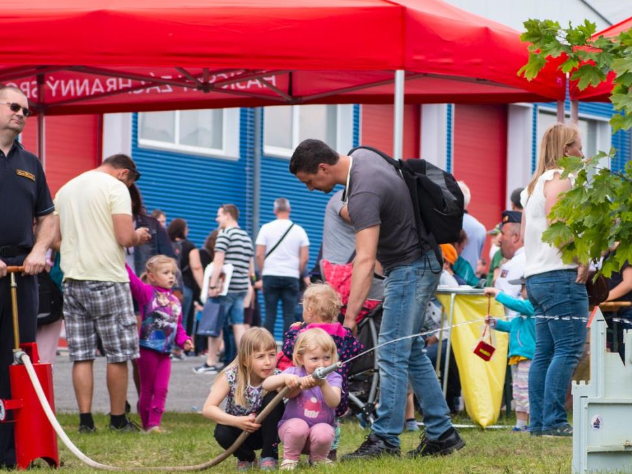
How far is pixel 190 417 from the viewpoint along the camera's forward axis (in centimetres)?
1928

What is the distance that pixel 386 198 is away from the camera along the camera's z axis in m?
12.6

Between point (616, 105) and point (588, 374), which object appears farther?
point (588, 374)

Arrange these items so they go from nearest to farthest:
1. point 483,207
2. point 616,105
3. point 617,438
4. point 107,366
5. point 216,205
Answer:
point 617,438 → point 616,105 → point 107,366 → point 216,205 → point 483,207

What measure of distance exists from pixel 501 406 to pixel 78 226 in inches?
198

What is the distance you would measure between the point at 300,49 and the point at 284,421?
3.71 meters

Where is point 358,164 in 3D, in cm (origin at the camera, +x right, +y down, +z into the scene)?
(22, -38, 1266)

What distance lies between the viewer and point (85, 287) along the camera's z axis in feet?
55.3

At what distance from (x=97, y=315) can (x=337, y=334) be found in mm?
4304

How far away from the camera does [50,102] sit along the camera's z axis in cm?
2283

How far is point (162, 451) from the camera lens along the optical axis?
14.7 metres

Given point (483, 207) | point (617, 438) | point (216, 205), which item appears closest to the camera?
point (617, 438)

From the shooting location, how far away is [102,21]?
15.2 m

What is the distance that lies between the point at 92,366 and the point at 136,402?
5.87 metres

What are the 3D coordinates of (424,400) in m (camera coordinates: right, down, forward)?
(0.58, 0.87, 13.16)

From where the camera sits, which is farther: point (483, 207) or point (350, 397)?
point (483, 207)

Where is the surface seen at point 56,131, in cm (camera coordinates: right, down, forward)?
(-391, -158, 3720)

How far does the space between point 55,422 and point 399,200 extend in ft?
6.98

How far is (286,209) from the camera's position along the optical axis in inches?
1127

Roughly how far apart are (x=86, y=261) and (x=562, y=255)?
4227mm

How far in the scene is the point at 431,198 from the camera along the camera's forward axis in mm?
12937

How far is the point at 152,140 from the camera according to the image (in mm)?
39968

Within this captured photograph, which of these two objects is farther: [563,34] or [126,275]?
[126,275]
